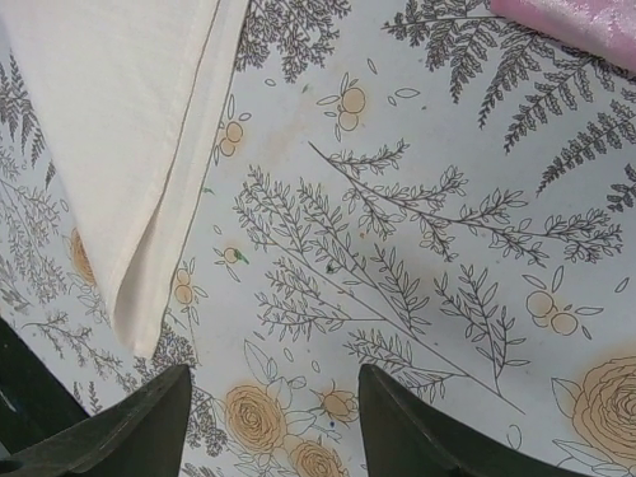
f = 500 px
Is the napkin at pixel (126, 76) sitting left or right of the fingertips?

left

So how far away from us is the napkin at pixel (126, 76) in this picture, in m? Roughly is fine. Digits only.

0.26

